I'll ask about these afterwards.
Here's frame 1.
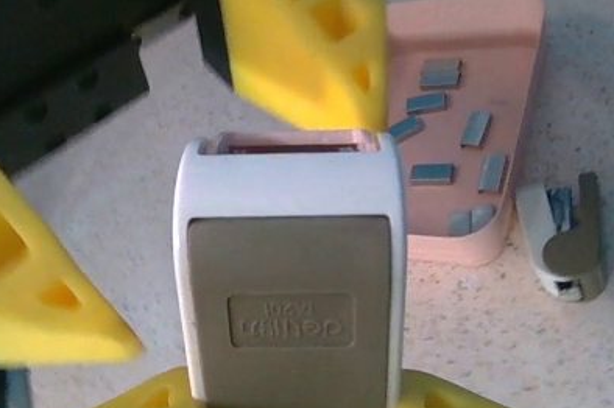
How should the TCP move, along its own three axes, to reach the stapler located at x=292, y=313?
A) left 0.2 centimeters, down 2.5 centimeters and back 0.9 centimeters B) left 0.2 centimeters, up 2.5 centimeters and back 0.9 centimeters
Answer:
B
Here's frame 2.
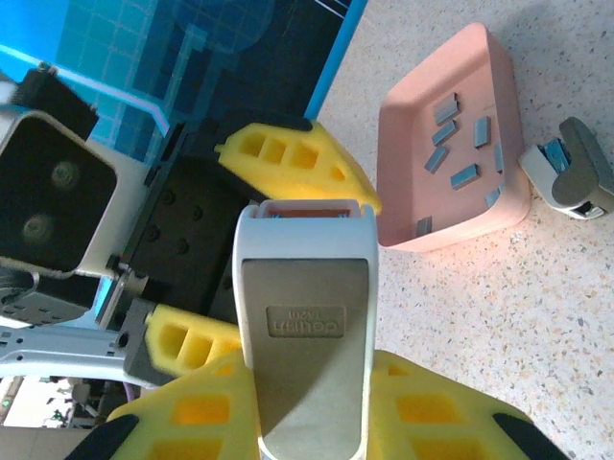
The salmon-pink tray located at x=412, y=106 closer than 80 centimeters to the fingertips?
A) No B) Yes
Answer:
B
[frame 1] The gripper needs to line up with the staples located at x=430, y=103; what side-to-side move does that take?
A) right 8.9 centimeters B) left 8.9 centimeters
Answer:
A
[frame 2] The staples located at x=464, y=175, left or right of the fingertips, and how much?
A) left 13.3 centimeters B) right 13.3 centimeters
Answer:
B
